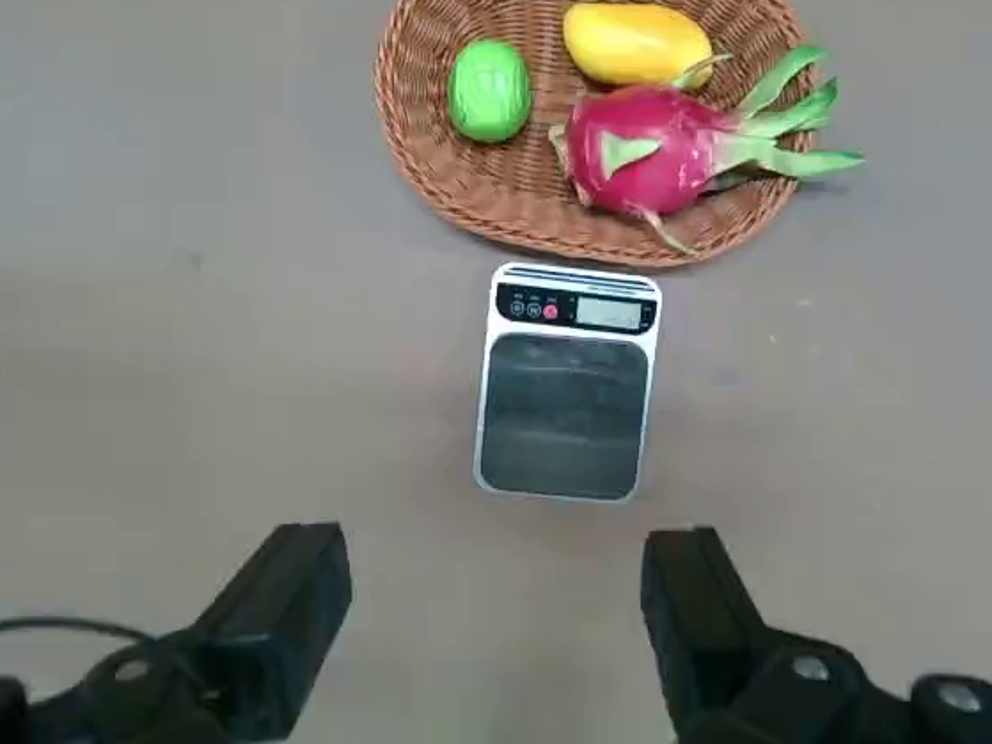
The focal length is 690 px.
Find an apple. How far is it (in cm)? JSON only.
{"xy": [492, 91], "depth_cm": 51.9}
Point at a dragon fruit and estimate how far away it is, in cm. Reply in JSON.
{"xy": [662, 150], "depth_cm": 47.9}
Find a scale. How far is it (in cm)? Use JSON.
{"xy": [568, 384], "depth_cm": 60.0}
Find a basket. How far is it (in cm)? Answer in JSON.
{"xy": [430, 18], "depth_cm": 54.9}
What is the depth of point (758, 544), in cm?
64.4
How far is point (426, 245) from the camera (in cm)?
61.0
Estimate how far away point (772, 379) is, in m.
0.625
